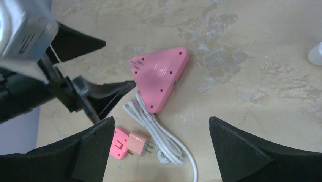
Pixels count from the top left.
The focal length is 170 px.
Relative to my fingertips, how far to the side is the block at pixel (159, 77) (cm)? Use signs: + is right.
Answer:
-0.7
How far forward until the jaws are level with the block at pixel (159, 77) (cm)?
Answer:
18.1
